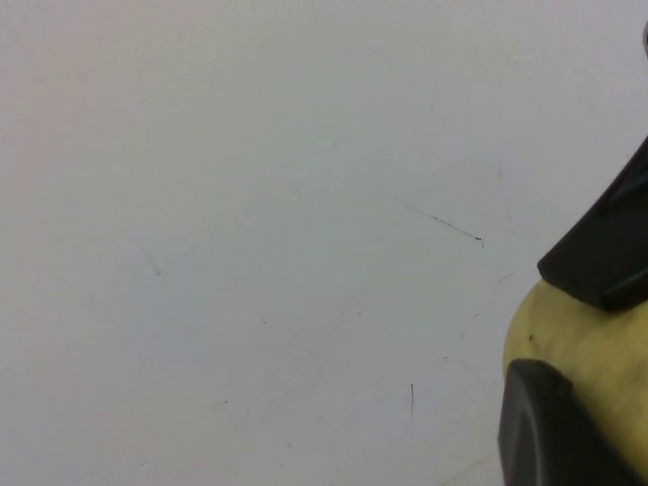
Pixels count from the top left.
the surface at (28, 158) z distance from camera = 47 centimeters.
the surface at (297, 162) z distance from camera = 50 centimeters.
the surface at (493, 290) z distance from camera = 57 centimeters.
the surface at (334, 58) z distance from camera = 50 centimeters.
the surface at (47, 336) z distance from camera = 48 centimeters.
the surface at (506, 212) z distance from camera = 57 centimeters.
